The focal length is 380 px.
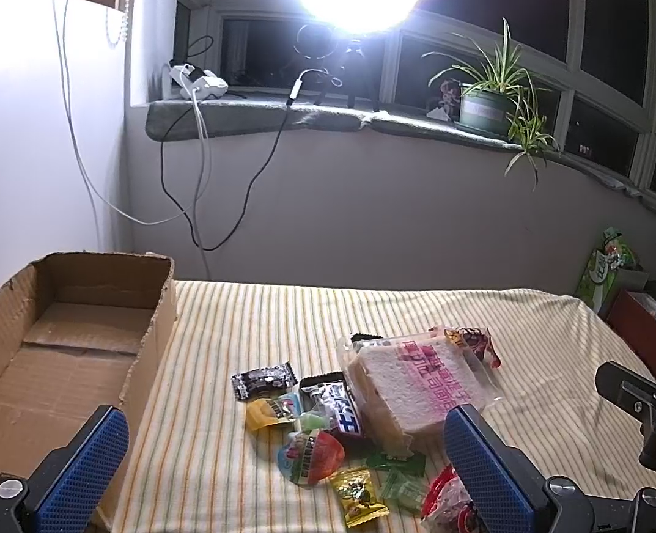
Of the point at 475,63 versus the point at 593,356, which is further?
the point at 475,63

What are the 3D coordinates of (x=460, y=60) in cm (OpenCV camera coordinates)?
(55.4, -84.3, 130.5)

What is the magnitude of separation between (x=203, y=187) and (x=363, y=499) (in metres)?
0.642

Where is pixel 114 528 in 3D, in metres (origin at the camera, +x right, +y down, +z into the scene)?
(-0.126, 0.158, 0.160)

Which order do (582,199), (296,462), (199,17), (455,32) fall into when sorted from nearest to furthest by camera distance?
(296,462), (582,199), (199,17), (455,32)

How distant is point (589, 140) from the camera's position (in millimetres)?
1483

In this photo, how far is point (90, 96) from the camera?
0.469 metres

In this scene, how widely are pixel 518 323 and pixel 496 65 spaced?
65.2 centimetres

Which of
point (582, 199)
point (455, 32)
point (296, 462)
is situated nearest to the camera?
point (296, 462)

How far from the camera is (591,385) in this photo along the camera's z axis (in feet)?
1.135

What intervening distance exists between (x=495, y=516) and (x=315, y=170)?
2.289 ft

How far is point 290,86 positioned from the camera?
1.356m

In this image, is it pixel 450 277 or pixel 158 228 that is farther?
pixel 450 277

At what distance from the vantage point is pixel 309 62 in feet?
4.315

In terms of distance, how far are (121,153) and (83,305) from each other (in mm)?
418

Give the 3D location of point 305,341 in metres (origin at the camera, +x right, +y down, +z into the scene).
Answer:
(-0.021, 0.073, 0.361)

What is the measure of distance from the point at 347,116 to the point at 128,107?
42.5 cm

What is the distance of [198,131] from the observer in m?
0.644

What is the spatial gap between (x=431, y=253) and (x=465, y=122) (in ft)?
1.064

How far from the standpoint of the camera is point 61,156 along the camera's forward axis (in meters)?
0.421

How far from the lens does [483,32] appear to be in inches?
49.03

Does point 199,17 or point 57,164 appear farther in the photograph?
point 199,17

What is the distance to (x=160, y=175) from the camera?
0.681 m
